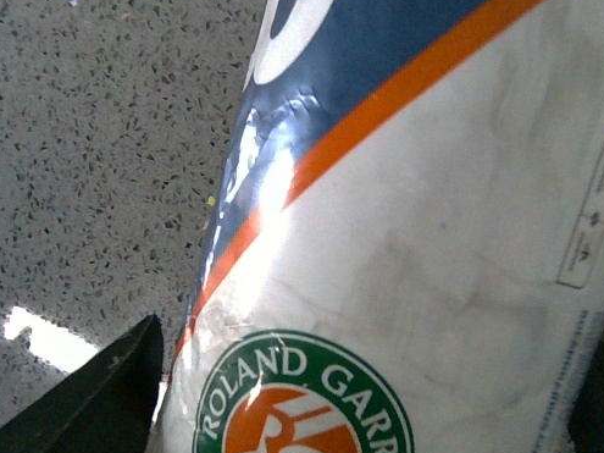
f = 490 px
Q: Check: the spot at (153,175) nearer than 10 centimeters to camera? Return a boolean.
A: False
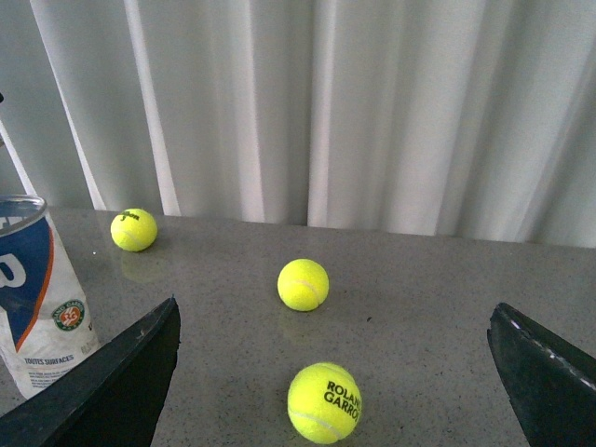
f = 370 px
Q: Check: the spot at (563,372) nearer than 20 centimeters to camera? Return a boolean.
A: True
